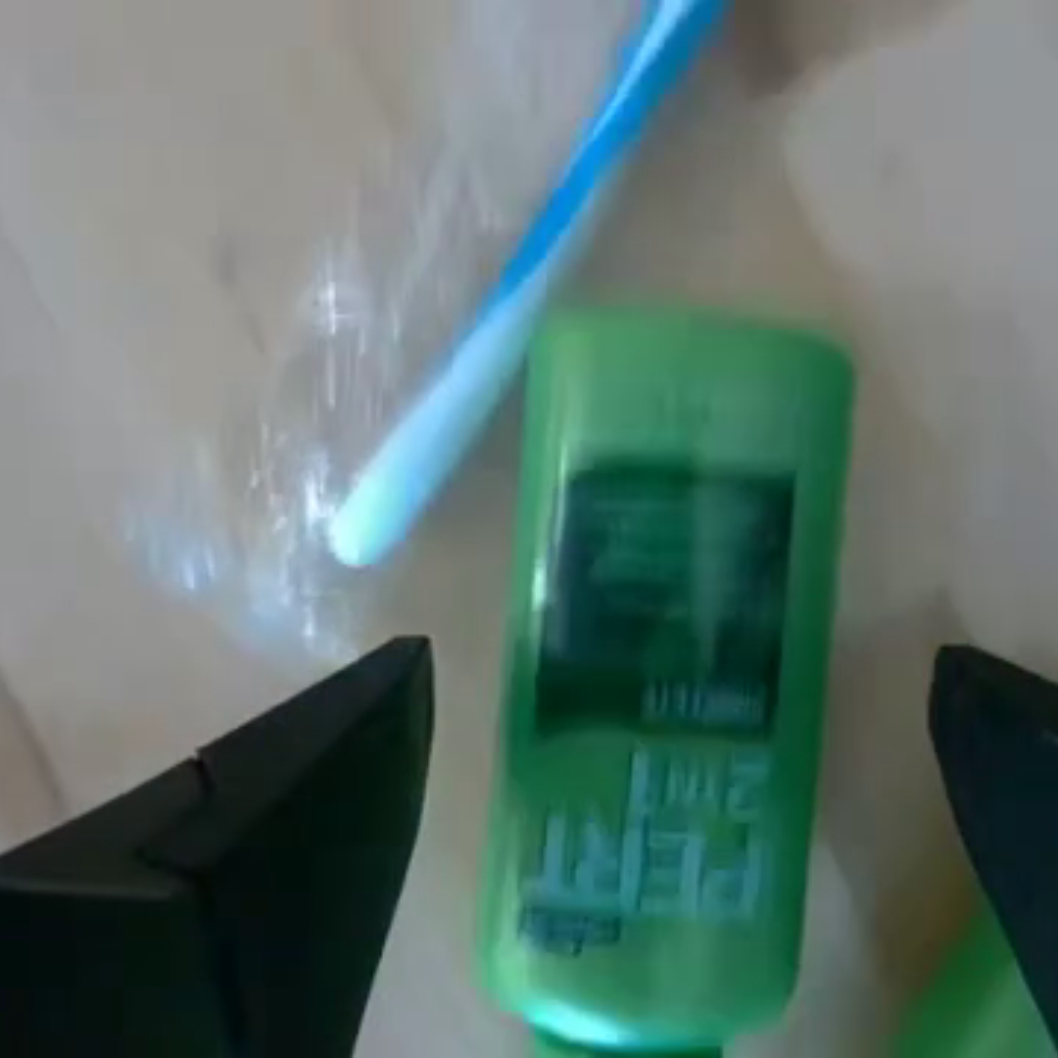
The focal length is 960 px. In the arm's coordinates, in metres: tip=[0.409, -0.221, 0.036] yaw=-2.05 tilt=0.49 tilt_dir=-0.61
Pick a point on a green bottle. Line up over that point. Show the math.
Green bottle: pixel (665, 706)
Going straight down, the gripper lands at: (688, 704)
Offset right in the image ≈ -0.005 m
Offset up in the image ≈ 0.001 m
Image right, in the arm's axes = (cos(yaw), sin(yaw)) = (cos(-2.05), sin(-2.05)) = (-0.461, -0.887)
Image up, in the arm's axes = (-sin(yaw), cos(yaw)) = (0.887, -0.461)
Move = offset right × image right + offset up × image up = -0.005 × (-0.461, -0.887) + 0.001 × (0.887, -0.461) = (0.003, 0.004) m
Target = tip + move = (0.409, -0.221) + (0.003, 0.004) = (0.412, -0.217) m
Length of the move = √(0.003² + 0.004²) = 0.005 m
Lined up already (within 0.02 m)? 0.005 < 0.02, so yes
